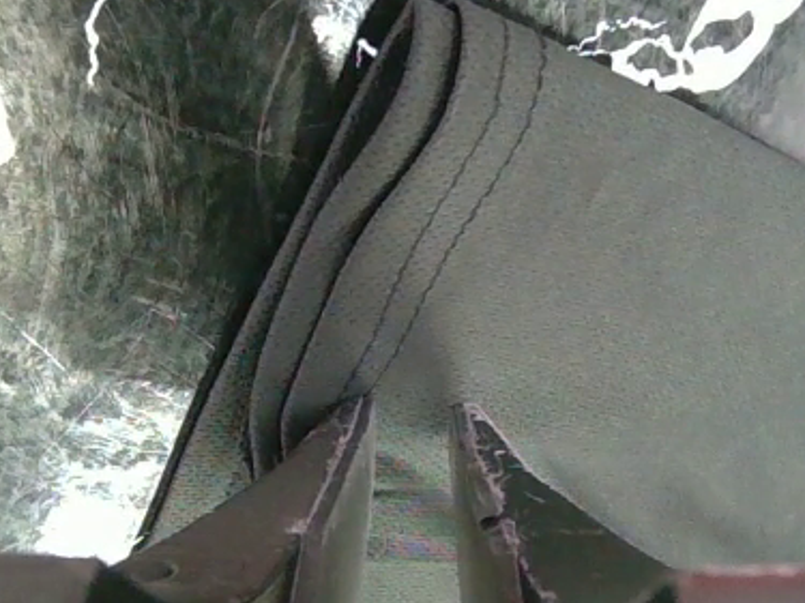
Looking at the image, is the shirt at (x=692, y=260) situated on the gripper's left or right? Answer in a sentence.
To bring the tool in line with the shirt at (x=692, y=260), nudge it right.

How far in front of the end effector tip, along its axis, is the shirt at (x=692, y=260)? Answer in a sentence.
Moving straight along its axis, the tool tip reaches the level of the shirt at (x=692, y=260) after 3 centimetres.

